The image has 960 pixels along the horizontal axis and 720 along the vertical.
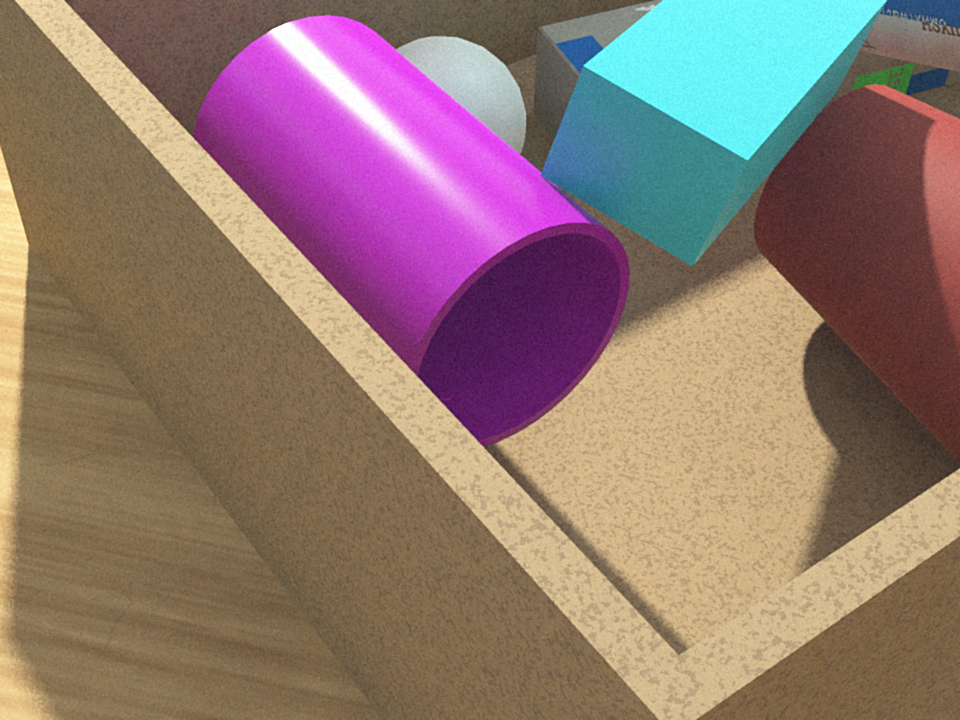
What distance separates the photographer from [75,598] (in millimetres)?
364

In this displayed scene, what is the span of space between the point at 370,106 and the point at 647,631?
0.172 metres

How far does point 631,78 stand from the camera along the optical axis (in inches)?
12.51

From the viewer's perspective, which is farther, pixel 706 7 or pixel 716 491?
pixel 716 491

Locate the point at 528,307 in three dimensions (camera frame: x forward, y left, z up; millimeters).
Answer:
(374, -13, 14)

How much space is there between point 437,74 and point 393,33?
0.061 meters

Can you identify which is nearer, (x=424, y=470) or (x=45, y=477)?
(x=424, y=470)

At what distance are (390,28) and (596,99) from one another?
0.605ft

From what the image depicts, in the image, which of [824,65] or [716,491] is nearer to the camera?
[824,65]

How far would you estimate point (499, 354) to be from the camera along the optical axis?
1.222 ft

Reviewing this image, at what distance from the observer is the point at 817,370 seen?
0.422m

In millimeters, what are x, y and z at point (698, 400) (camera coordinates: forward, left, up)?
(413, -65, -12)

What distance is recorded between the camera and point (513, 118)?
1.459 ft

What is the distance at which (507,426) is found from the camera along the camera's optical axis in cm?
35.7

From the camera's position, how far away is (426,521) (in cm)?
25.6

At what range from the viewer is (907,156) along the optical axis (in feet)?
1.222

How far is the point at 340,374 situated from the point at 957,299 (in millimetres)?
171

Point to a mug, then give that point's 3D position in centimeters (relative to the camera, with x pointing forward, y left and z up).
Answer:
(419, 219), at (32.0, 1.4, 3.2)
